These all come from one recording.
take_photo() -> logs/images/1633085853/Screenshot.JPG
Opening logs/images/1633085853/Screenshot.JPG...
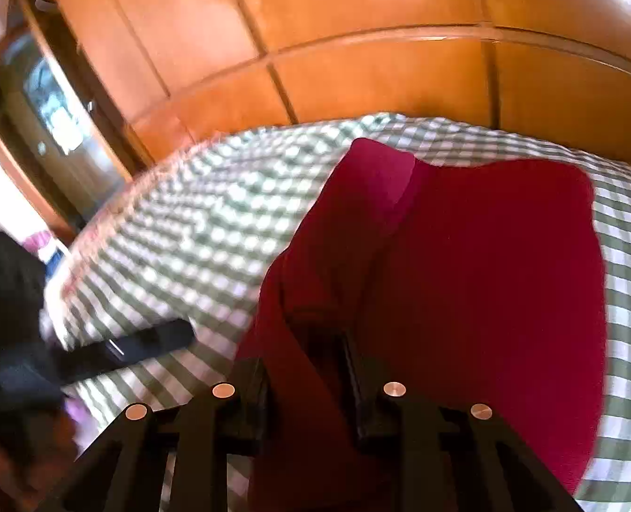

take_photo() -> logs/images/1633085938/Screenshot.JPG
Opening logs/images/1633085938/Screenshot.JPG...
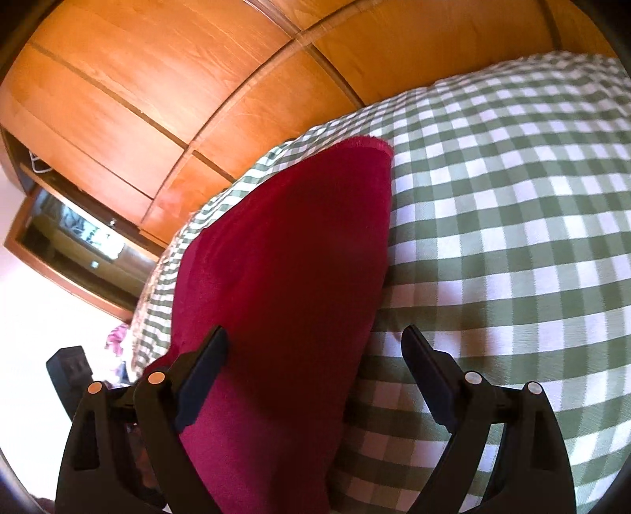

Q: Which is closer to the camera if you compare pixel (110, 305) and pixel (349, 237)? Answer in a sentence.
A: Pixel (110, 305) and pixel (349, 237) differ in depth, and the closer of them is pixel (349, 237).
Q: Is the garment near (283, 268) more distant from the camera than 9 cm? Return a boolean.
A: True
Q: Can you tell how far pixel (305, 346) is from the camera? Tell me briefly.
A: Along the camera's viewing axis, pixel (305, 346) is 11.8 cm out.
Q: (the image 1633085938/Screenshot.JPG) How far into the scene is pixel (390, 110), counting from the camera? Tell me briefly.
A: The depth of pixel (390, 110) is 24.0 cm.
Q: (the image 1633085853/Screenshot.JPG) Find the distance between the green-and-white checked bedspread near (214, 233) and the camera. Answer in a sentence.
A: Judging by eye, the green-and-white checked bedspread near (214, 233) is 36.1 cm from the camera.
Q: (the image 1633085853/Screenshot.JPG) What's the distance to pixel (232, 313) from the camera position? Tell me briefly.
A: Pixel (232, 313) appears at a camera distance of 26.9 cm.
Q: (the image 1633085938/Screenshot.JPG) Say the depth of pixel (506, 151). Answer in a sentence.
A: Judging by eye, pixel (506, 151) is 11.7 cm from the camera.
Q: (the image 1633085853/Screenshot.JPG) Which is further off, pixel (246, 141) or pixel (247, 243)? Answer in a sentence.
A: Of pixel (246, 141) and pixel (247, 243), the one farther from the camera is pixel (246, 141).
